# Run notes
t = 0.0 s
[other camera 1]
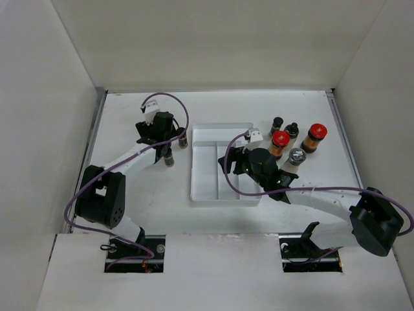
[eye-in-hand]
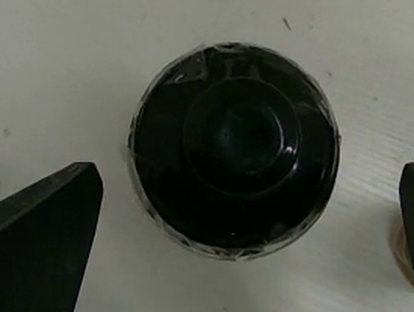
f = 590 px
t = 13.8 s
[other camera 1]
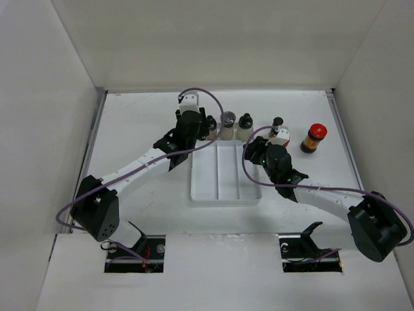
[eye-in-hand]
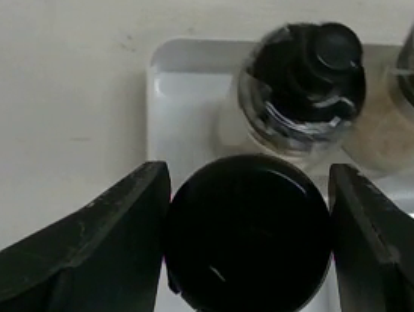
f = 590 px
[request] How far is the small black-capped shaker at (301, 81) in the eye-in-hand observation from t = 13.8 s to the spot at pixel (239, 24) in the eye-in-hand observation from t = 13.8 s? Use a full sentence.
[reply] A straight line from the small black-capped shaker at (301, 81) in the eye-in-hand observation from t = 13.8 s to the spot at pixel (239, 24) in the eye-in-hand observation from t = 13.8 s would be 6.0 inches long.
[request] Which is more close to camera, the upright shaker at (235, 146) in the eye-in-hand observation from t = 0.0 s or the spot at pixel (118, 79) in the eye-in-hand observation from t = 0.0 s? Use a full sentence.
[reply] Of the upright shaker at (235, 146) in the eye-in-hand observation from t = 0.0 s and the spot at pixel (118, 79) in the eye-in-hand observation from t = 0.0 s, the one in front from the camera's view is the upright shaker at (235, 146) in the eye-in-hand observation from t = 0.0 s.
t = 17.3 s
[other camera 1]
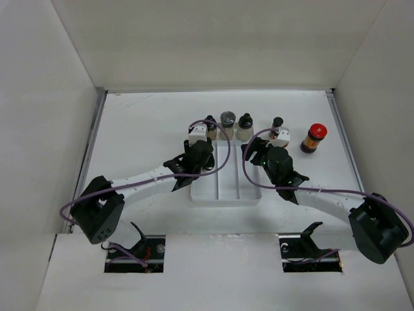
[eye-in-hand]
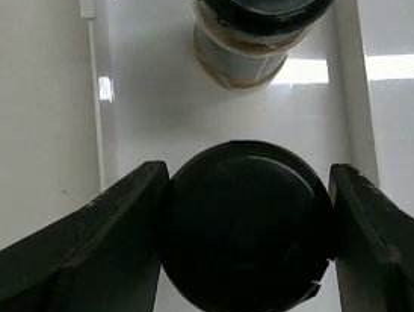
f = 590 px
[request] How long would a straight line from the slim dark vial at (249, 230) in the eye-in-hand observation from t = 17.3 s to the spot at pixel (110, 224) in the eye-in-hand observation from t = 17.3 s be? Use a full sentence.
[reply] Going straight from the slim dark vial at (249, 230) in the eye-in-hand observation from t = 17.3 s to the spot at pixel (110, 224) in the eye-in-hand observation from t = 17.3 s covers 1.5 inches.
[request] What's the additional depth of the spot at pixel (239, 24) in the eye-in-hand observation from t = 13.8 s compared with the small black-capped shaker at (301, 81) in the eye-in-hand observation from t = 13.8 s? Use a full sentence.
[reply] The depth of the spot at pixel (239, 24) in the eye-in-hand observation from t = 13.8 s exceeds that of the small black-capped shaker at (301, 81) in the eye-in-hand observation from t = 13.8 s by 5.6 inches.
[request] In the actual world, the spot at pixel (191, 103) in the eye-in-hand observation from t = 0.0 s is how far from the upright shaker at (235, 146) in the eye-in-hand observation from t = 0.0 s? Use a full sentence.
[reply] Measured in 3D, the distance from the spot at pixel (191, 103) in the eye-in-hand observation from t = 0.0 s to the upright shaker at (235, 146) in the eye-in-hand observation from t = 0.0 s is 0.6 inches.
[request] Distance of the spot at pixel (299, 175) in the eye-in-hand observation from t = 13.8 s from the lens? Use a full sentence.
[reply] The spot at pixel (299, 175) in the eye-in-hand observation from t = 13.8 s has a depth from the camera of 5.6 inches.
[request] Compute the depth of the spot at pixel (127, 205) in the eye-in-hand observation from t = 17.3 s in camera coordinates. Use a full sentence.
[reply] The distance from the camera to the spot at pixel (127, 205) in the eye-in-hand observation from t = 17.3 s is 4.5 inches.
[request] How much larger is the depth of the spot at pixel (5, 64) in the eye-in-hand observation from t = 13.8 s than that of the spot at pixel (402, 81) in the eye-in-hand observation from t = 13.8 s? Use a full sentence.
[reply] The difference in camera distance, the spot at pixel (5, 64) in the eye-in-hand observation from t = 13.8 s minus the spot at pixel (402, 81) in the eye-in-hand observation from t = 13.8 s, is 3.7 inches.
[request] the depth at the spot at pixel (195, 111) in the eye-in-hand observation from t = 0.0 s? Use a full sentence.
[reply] From where the picture was taken, the spot at pixel (195, 111) in the eye-in-hand observation from t = 0.0 s is about 5.7 inches away.
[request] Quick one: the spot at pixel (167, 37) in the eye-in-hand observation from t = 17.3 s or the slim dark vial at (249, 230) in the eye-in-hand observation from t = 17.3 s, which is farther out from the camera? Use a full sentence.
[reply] Ranking the slim dark vial at (249, 230) in the eye-in-hand observation from t = 17.3 s and the spot at pixel (167, 37) in the eye-in-hand observation from t = 17.3 s by depth, the farther comes out as the spot at pixel (167, 37) in the eye-in-hand observation from t = 17.3 s.
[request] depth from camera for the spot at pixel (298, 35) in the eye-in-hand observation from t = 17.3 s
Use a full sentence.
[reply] Looking through the camera, the spot at pixel (298, 35) in the eye-in-hand observation from t = 17.3 s is about 6.3 inches away.
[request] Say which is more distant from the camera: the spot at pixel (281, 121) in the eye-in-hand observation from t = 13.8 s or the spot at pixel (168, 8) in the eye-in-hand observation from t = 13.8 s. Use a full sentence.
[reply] Measured from the camera, the farther of the spot at pixel (281, 121) in the eye-in-hand observation from t = 13.8 s and the spot at pixel (168, 8) in the eye-in-hand observation from t = 13.8 s is the spot at pixel (168, 8) in the eye-in-hand observation from t = 13.8 s.
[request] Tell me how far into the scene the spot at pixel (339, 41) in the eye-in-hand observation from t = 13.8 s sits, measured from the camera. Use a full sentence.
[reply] The estimated depth of the spot at pixel (339, 41) in the eye-in-hand observation from t = 13.8 s from the camera is 9.1 inches.
